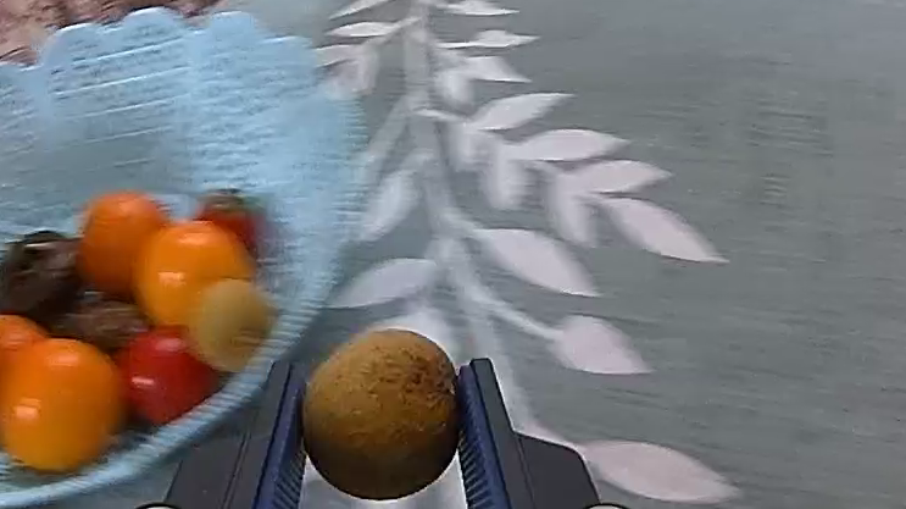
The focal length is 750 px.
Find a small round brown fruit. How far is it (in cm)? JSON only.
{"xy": [379, 415], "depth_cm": 10.8}
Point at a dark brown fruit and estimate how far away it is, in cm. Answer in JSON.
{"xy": [38, 275], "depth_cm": 25.5}
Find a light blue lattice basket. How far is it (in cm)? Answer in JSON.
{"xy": [96, 83], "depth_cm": 31.7}
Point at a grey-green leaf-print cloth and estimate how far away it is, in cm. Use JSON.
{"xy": [816, 181], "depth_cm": 23.2}
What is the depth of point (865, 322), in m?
0.190
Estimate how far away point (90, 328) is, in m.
0.234
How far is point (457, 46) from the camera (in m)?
0.346
